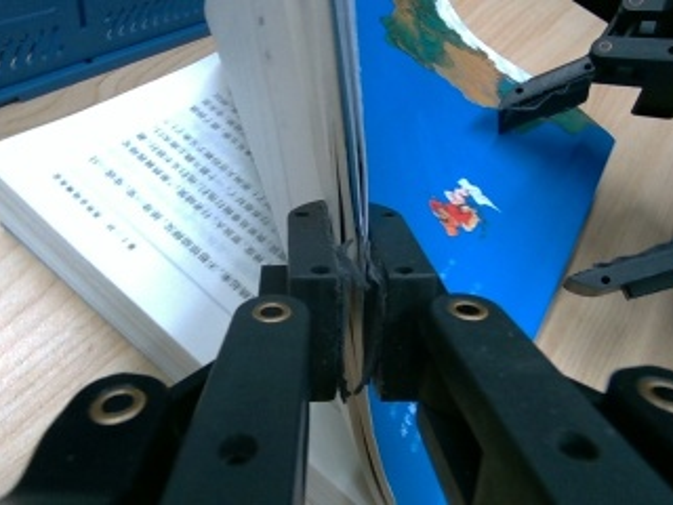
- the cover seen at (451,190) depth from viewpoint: 19 cm
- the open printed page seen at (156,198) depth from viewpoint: 14 cm
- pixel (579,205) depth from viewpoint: 21 cm
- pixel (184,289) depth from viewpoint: 13 cm
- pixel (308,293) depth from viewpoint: 8 cm
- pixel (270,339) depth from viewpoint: 7 cm
